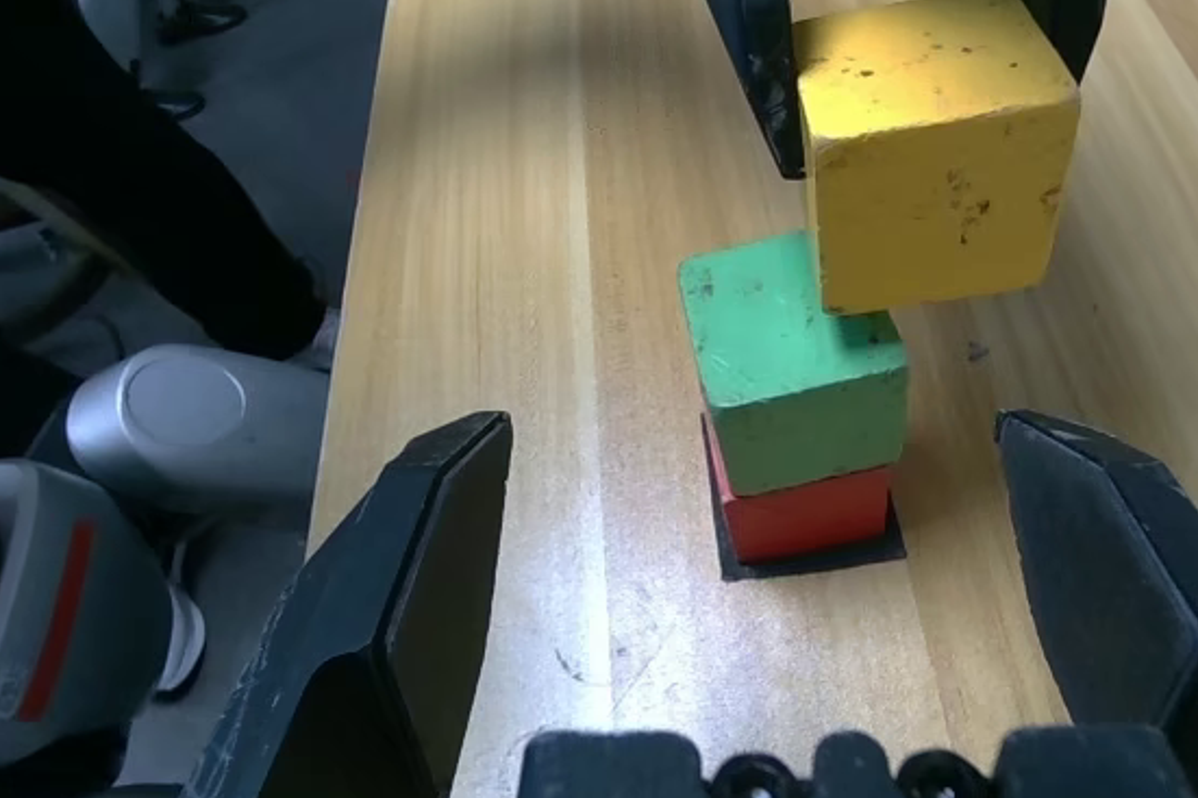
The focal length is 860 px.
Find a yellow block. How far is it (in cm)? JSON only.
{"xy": [940, 103], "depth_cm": 13.1}
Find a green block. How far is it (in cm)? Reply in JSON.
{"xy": [803, 385], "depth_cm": 16.8}
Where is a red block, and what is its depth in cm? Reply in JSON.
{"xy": [833, 512], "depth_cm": 20.7}
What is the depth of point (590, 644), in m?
0.220
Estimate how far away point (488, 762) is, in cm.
20.7
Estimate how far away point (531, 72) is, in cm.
35.7
